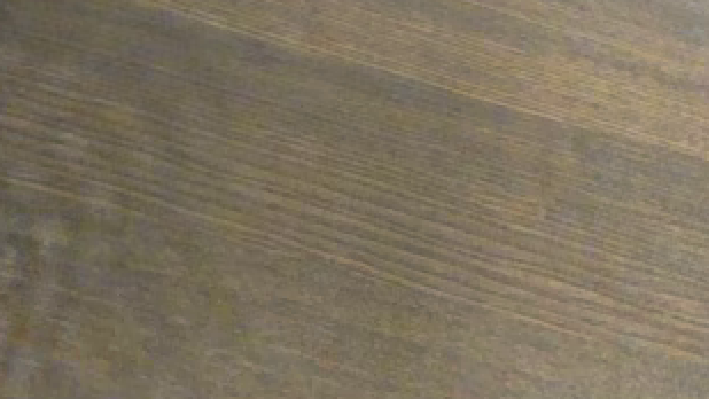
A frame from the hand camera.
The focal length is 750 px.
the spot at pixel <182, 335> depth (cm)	36.6
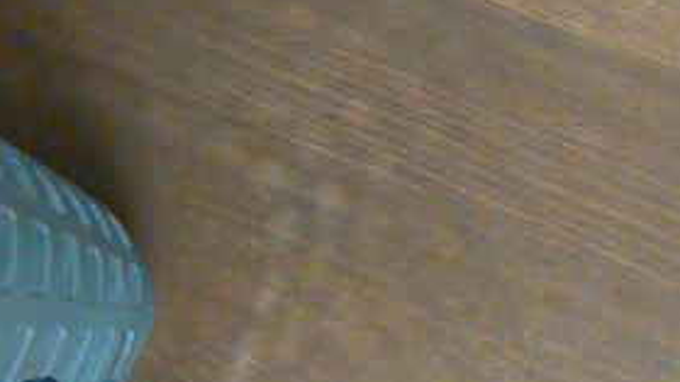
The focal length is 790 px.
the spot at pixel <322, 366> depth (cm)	38.3
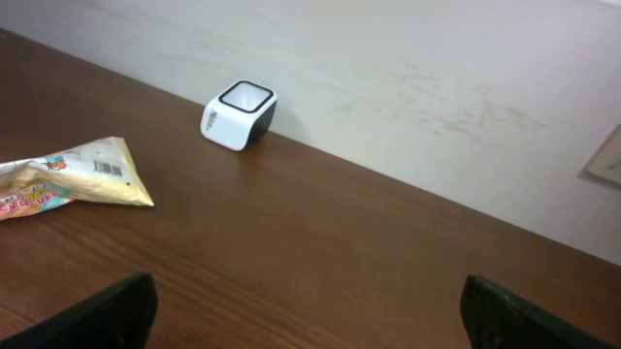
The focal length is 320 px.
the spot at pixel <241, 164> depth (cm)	50.4
